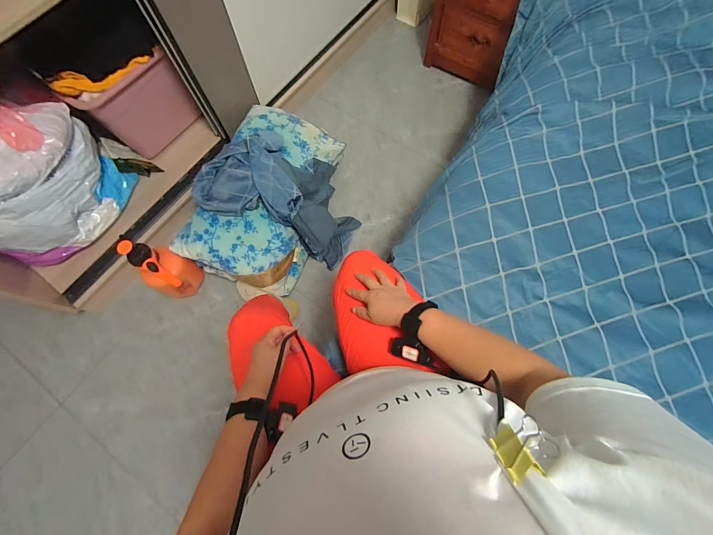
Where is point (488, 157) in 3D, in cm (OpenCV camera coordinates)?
(33.6, -28.2, 83.9)

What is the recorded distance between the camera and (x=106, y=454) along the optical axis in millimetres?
1115

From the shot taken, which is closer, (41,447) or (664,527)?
(664,527)

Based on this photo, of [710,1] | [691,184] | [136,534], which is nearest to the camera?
[691,184]

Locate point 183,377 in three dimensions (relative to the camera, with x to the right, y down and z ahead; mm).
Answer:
(-629, 402, 1197)

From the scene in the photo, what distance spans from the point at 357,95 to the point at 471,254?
1.242 m

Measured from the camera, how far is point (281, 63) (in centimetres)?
134.6

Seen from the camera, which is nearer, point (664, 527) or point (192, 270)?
point (664, 527)

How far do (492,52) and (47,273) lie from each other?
6.221 ft

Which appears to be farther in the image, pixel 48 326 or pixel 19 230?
pixel 48 326

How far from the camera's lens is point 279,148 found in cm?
114.7

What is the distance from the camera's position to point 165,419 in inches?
45.53

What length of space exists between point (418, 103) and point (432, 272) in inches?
45.85

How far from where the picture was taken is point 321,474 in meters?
0.258

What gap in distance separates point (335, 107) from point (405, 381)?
1.521 meters

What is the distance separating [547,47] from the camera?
1.035 meters

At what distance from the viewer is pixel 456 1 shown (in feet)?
4.269

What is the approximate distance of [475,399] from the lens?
282mm

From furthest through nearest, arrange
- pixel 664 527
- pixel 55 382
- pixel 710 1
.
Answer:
pixel 55 382 → pixel 710 1 → pixel 664 527

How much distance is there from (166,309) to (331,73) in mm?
1282

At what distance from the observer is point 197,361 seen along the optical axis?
1.222 metres

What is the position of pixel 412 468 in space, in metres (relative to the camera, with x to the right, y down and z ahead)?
(0.040, 0.144, 0.235)

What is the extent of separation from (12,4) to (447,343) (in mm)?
1192
